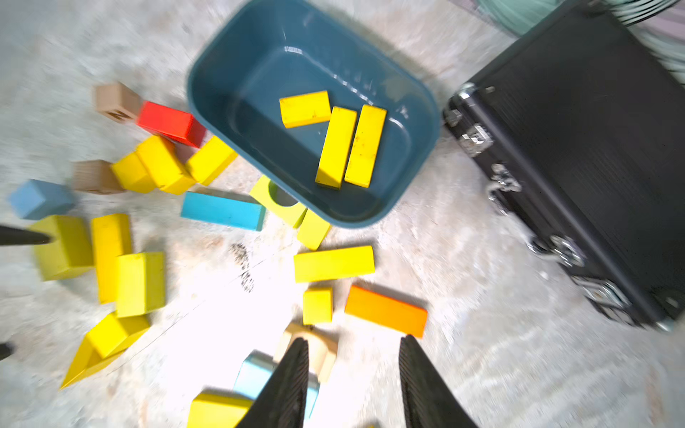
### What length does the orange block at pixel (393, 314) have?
3.5 in

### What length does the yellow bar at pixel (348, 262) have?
3.5 in

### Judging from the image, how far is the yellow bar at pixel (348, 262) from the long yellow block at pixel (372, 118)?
6.3 in

